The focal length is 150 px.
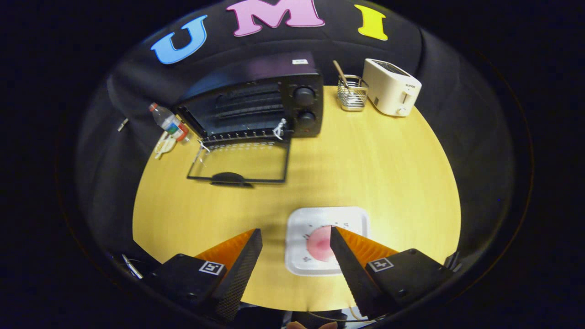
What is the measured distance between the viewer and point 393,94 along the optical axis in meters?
0.294

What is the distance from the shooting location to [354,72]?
499mm

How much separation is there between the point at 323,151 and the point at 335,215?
0.557 feet

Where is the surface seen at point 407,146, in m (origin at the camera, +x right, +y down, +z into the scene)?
(0.304, -0.074, 0.323)

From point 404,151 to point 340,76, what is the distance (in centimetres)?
31.1

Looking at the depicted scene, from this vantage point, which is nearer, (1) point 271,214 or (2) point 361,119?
(1) point 271,214

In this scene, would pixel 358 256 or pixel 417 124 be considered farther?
pixel 417 124

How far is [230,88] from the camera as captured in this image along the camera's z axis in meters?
0.217

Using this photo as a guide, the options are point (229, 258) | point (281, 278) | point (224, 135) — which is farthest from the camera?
point (224, 135)

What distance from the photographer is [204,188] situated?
13.41 inches

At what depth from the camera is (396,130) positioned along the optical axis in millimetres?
351

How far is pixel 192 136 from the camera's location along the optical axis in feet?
1.402

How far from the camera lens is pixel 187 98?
0.225 m

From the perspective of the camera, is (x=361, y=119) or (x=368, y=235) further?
(x=361, y=119)

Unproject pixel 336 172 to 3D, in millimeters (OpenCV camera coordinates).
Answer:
(87, 5, 322)

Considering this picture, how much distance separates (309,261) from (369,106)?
0.523m

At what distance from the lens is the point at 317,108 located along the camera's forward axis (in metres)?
0.267

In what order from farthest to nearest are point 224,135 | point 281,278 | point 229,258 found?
point 224,135
point 281,278
point 229,258

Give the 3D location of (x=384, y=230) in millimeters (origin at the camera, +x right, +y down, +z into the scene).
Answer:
(184, 144, 251)

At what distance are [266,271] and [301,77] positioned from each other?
429mm

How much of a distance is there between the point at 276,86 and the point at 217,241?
1.283 feet

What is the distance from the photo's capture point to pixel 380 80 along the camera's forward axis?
0.299 metres

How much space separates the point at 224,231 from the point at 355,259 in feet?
0.997
